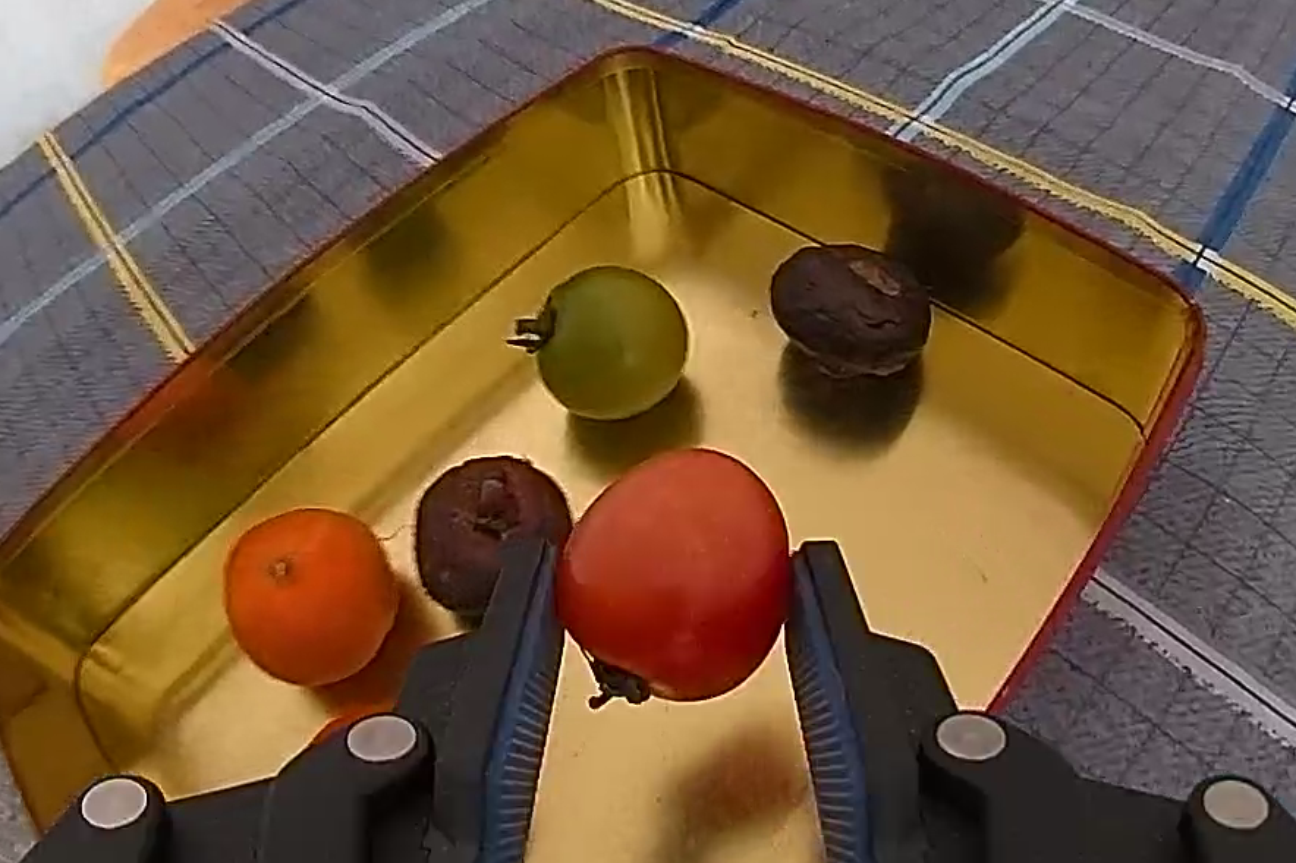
The position of the green fruit at (607, 336), relative to the dark fruit at (486, 501) in the camera's left/right, up/down and forward/back directions, is 0.025 metres to the right, 0.035 metres up and 0.016 metres forward.
Along the image's vertical axis, the green fruit at (607, 336) is displaced from the red tomato at (673, 580) in this direction: up.
the red tomato at (673, 580) is the destination; in depth from the camera, the green fruit at (607, 336) goes closer
